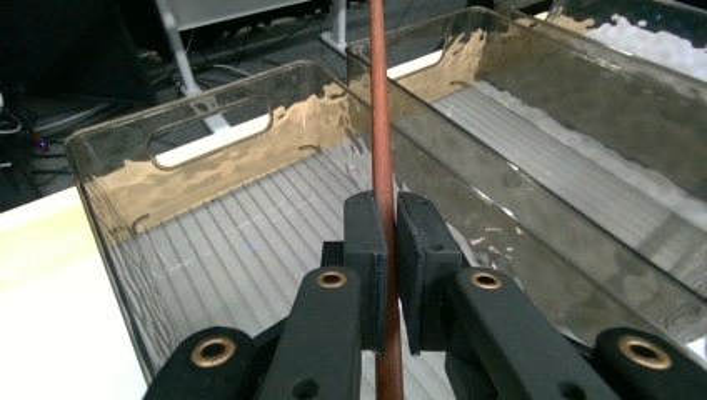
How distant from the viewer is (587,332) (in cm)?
15.8

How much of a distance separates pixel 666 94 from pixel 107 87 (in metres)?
1.48

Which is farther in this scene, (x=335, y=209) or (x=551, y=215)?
(x=335, y=209)

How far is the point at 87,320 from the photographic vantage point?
0.20 meters

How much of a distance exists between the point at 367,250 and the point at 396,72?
0.27 m

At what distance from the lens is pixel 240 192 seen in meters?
0.27

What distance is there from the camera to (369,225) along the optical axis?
0.284ft

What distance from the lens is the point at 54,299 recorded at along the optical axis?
8.41 inches

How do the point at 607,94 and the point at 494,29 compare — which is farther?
the point at 494,29

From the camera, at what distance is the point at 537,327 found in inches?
2.27

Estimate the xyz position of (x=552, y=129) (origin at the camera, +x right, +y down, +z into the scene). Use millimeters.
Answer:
(178, -64, 322)

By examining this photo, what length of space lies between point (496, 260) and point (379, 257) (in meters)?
0.13

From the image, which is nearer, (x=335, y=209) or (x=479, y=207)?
(x=479, y=207)

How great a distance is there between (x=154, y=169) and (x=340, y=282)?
21.1cm

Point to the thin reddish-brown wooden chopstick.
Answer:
[382,125]

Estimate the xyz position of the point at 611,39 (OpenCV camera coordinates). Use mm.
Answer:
(290, -182, 404)

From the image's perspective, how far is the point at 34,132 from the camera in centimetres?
121.4

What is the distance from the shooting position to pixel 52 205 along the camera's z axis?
260 millimetres
